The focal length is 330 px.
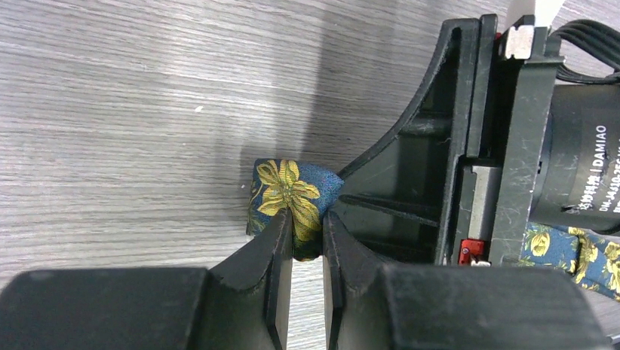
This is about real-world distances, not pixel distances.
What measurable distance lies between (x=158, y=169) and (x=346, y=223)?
95 millimetres

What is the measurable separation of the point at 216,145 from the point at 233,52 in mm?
47

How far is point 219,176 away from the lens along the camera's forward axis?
0.169 m

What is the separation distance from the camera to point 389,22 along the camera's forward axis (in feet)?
0.640

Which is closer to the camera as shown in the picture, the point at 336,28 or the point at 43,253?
the point at 43,253

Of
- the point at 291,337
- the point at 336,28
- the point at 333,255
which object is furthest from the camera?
the point at 291,337

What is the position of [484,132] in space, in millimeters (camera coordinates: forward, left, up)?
(117, -63, 15)

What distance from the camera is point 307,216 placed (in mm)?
138

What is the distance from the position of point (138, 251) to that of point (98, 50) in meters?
0.094

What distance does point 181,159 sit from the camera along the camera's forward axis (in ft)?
0.525

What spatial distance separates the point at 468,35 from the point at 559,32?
0.028 m

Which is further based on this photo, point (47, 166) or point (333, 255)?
point (47, 166)

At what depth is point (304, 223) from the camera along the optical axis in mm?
139

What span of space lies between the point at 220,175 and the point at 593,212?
6.16 inches

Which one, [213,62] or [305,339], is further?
[305,339]

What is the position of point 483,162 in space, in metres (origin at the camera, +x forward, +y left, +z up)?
(0.117, -0.063, 0.004)

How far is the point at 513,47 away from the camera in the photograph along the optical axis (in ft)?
0.312

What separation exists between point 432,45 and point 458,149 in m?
0.121

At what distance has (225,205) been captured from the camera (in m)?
0.173

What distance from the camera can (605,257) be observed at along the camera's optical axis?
32.7 cm

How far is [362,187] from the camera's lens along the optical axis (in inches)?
5.99

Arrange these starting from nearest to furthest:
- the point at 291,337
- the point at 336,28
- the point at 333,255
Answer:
1. the point at 333,255
2. the point at 336,28
3. the point at 291,337

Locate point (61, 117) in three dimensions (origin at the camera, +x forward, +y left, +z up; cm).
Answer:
(13.8, 10.6, 2.5)
